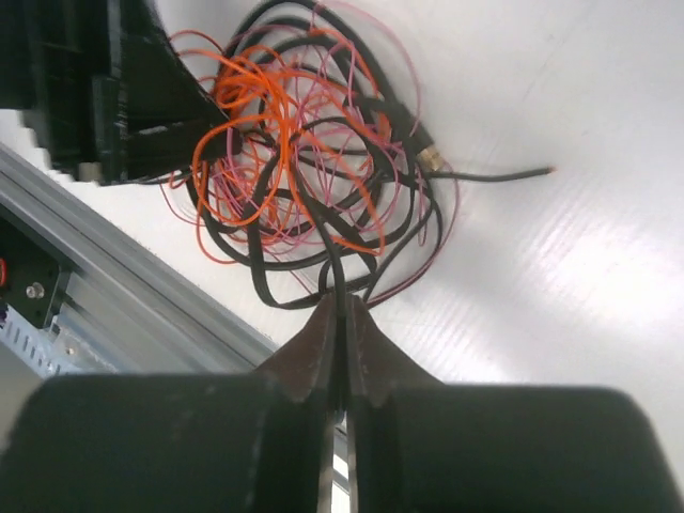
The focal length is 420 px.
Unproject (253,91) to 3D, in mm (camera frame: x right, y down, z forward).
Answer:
(-53, -100, 244)

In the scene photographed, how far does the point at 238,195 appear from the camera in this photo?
0.878 ft

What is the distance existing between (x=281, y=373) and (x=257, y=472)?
1.97 inches

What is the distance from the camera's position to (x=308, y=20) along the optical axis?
246 millimetres

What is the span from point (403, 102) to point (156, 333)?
9.58 inches

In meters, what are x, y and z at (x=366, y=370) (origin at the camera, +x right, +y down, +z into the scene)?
(0.004, 0.021, 0.082)

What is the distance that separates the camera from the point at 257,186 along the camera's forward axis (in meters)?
0.246

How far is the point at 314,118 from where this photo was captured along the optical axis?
0.249 metres

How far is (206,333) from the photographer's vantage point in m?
0.301

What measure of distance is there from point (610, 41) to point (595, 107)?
0.030 m

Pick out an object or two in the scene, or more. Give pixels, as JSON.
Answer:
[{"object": "black cord", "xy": [335, 252]}]

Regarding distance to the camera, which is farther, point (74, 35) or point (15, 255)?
point (15, 255)

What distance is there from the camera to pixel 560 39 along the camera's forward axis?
0.664ft

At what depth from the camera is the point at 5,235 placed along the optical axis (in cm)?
34.9

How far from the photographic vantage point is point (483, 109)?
0.716ft

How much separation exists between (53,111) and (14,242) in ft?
0.835

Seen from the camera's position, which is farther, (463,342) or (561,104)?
(463,342)

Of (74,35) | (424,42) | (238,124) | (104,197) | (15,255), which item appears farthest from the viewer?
(15,255)
